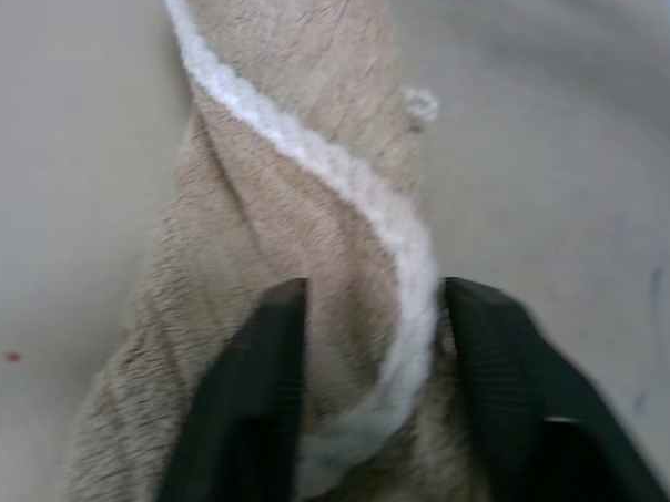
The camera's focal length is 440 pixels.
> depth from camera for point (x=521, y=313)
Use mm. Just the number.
78
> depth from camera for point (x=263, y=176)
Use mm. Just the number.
109
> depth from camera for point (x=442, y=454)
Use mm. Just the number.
77
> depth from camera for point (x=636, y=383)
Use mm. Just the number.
134
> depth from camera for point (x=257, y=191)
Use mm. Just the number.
110
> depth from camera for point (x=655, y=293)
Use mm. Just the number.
160
